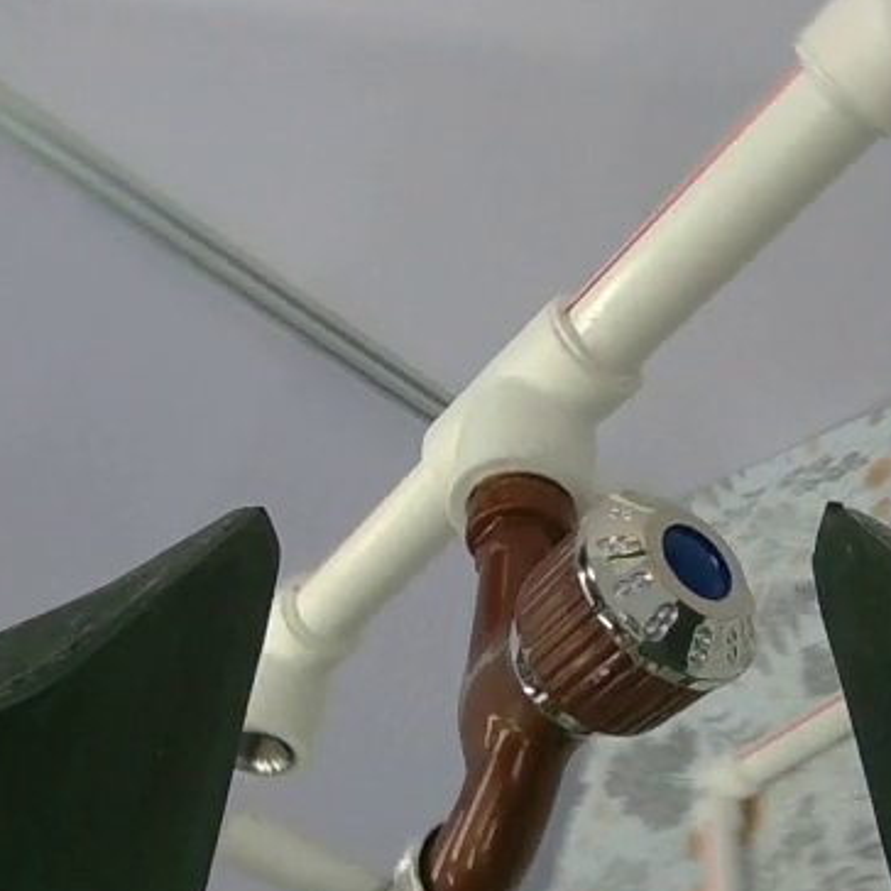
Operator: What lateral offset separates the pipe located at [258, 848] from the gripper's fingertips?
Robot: Best guess: 13.0cm left.
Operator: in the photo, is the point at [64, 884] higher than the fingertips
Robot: No.
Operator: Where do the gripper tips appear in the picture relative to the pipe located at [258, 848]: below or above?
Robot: In the picture, the gripper tips are above the pipe located at [258, 848].
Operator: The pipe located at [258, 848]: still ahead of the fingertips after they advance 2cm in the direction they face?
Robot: yes
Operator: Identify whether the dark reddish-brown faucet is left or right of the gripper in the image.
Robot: Pretty sure it's right.
